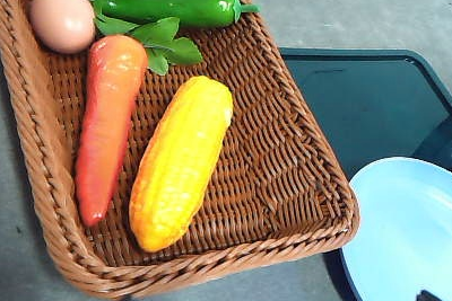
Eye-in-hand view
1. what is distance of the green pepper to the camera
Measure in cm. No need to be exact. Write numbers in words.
Forty centimetres
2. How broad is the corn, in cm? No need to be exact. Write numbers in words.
Four centimetres
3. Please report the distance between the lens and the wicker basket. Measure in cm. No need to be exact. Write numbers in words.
Twenty-eight centimetres
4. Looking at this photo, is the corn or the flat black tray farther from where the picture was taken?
The flat black tray
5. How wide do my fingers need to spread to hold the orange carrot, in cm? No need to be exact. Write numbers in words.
Three centimetres
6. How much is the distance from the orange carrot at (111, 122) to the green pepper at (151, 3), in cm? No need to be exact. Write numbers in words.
Twelve centimetres
